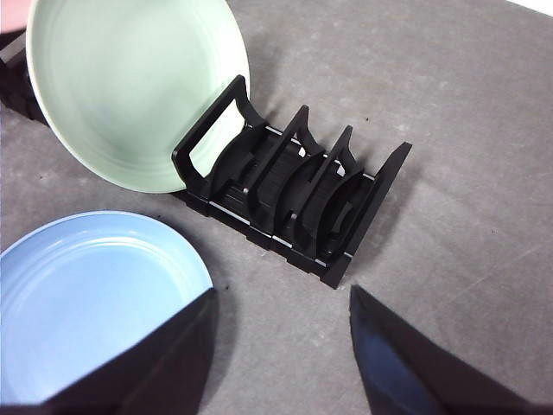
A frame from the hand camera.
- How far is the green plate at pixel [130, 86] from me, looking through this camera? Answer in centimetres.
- roughly 33.2 cm
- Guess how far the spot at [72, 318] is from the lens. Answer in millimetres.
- roughly 319 mm
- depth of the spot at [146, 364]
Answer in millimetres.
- roughly 78 mm
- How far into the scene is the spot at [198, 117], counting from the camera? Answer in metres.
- roughly 0.383 m
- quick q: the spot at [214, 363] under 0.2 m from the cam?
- no
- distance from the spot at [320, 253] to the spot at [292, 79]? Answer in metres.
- roughly 0.224 m
